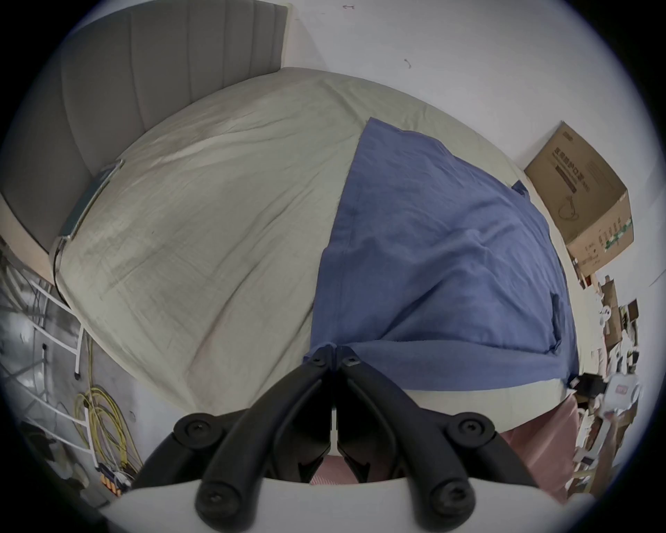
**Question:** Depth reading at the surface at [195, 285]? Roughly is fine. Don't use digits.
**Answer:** five inches

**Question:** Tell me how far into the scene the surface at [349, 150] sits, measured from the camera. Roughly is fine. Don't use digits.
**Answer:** ten inches

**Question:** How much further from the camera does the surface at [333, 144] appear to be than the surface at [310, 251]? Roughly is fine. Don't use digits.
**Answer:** four inches

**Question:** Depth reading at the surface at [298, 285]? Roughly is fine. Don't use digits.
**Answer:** six inches

